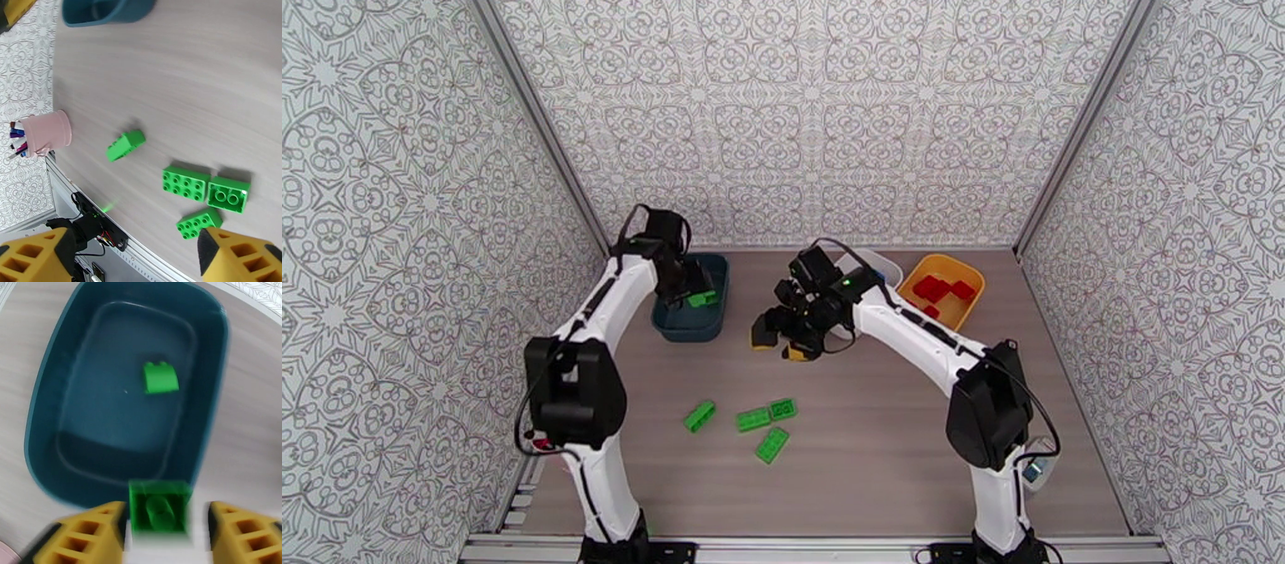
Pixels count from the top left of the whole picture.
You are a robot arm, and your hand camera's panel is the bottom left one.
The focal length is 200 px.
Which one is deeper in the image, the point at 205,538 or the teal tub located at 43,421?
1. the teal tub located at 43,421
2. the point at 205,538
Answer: 2
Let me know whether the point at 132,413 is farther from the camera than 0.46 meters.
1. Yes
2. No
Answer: 2
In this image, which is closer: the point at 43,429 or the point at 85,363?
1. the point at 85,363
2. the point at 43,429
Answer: 2
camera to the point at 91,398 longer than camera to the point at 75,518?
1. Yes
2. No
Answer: 1
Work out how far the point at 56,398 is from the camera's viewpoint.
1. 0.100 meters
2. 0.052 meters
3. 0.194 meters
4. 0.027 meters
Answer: 3
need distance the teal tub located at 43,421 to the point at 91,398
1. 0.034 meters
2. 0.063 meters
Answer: 2
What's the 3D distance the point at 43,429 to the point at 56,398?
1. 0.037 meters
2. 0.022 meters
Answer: 1
